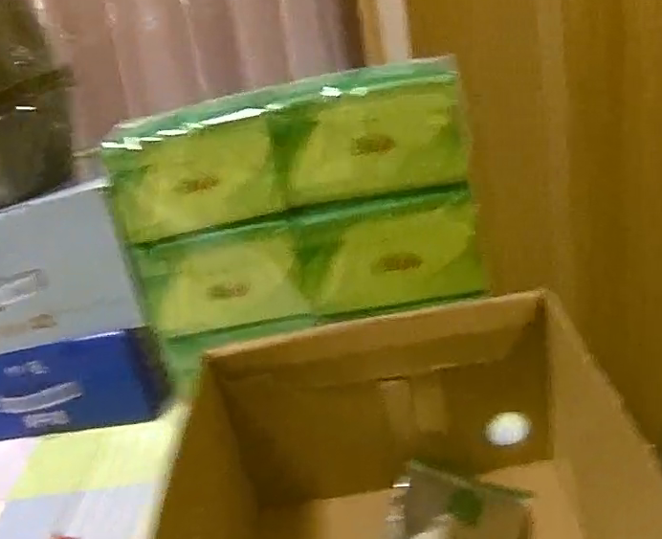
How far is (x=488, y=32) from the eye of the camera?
67.6cm

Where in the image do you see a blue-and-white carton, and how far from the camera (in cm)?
(21, 335), 59.3 cm

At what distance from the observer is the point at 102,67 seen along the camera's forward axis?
1.52 meters

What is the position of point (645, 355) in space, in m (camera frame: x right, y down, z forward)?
(0.384, 0.095, 0.816)

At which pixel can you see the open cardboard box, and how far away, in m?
[222,460], 0.411 m

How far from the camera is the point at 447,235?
1.679ft

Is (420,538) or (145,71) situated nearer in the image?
(420,538)

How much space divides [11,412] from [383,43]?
2.238 ft

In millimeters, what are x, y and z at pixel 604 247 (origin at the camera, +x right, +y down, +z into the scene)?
(301, -33, 762)

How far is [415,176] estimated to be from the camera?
501 millimetres

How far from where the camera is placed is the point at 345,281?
53.2 centimetres

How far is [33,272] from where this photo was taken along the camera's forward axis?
0.57m

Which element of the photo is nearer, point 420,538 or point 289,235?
point 420,538

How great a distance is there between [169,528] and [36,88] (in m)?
0.39

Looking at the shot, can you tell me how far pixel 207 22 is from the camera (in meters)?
1.46

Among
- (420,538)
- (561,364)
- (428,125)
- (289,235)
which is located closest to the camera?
(420,538)

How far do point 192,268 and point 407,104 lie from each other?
200 millimetres

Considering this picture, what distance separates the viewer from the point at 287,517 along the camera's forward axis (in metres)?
0.46

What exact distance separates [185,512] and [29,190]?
356 millimetres
